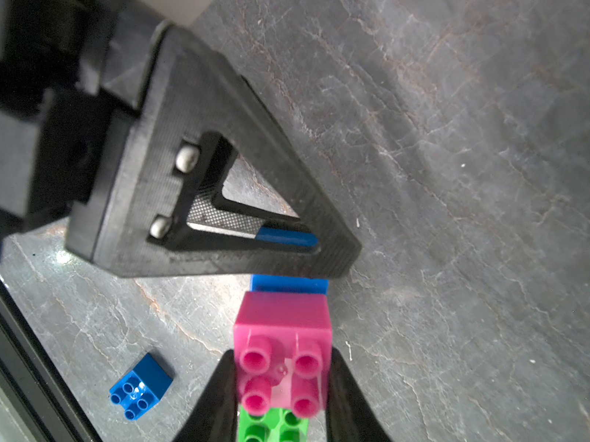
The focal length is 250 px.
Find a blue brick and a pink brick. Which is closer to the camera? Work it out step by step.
Blue brick: at (139, 390), depth ≈ 19.3 cm
Pink brick: at (281, 326), depth ≈ 7.8 cm
Depths: 7.8 < 19.3
Closer: pink brick
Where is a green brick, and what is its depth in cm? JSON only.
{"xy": [274, 427], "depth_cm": 10.5}
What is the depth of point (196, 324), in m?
0.20
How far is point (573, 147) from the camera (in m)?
0.15
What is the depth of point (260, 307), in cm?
8.6
